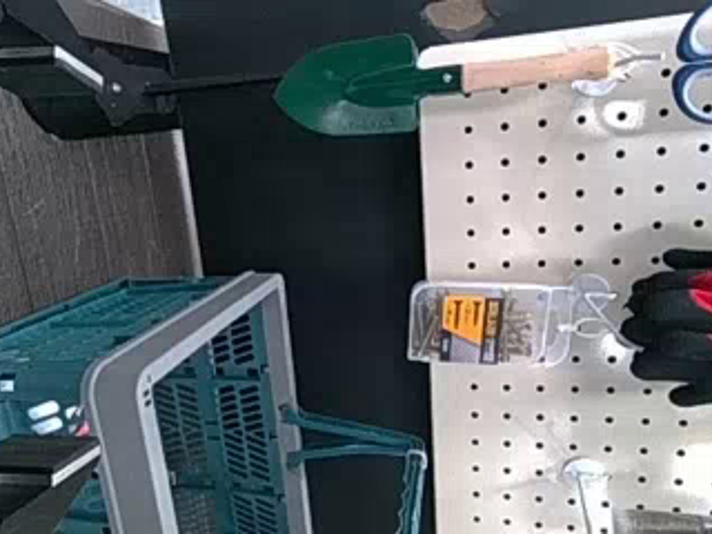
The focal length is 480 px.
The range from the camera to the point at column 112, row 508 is 23.1 cm.
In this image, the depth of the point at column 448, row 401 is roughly 46.3 cm.
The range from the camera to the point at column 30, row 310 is 33.0 cm.
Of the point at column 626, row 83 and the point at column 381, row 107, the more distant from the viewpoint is the point at column 626, row 83.
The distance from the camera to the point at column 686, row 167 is 39.4 cm.
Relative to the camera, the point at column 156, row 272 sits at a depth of 48.8 cm.
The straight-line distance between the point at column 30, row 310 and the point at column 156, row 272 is 16.2 cm.
